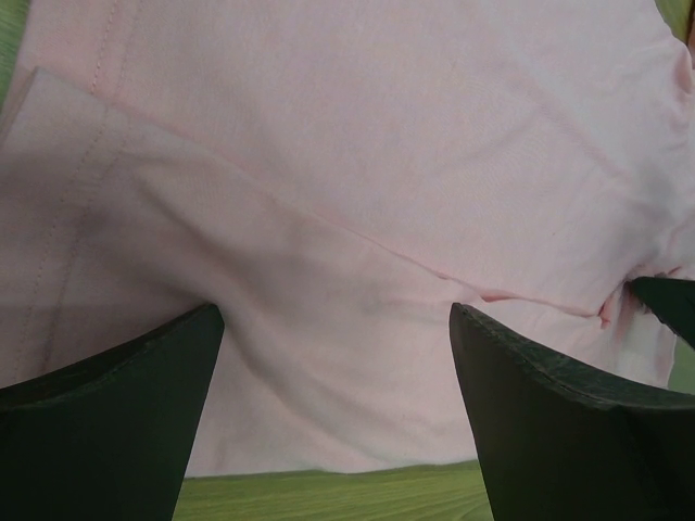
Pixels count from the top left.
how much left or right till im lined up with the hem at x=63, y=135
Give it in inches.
left by 2.9 inches
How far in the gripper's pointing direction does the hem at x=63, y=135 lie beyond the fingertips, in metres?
0.020 metres
